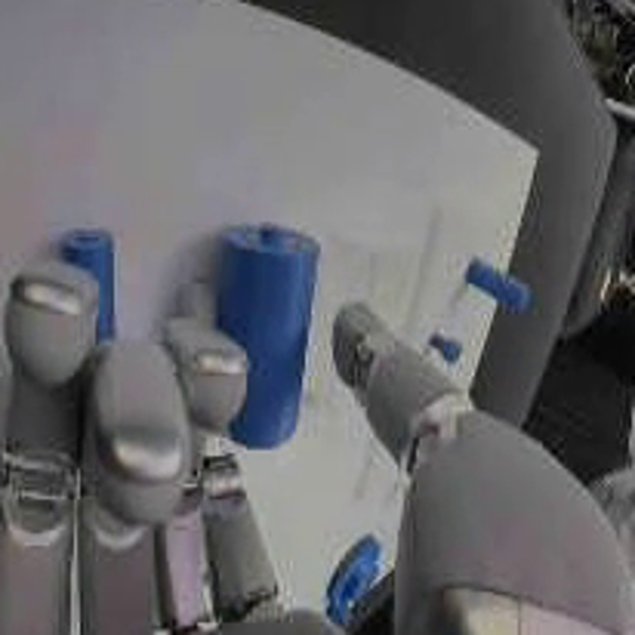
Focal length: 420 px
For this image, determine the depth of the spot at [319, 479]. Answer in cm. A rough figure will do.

24 cm.

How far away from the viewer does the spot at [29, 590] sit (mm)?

64 mm.

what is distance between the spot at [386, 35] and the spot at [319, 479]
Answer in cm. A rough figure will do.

19 cm.

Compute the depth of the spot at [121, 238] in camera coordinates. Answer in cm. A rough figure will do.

12 cm.

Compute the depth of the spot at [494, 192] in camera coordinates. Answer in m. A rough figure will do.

0.29 m.

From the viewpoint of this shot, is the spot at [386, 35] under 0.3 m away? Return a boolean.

True

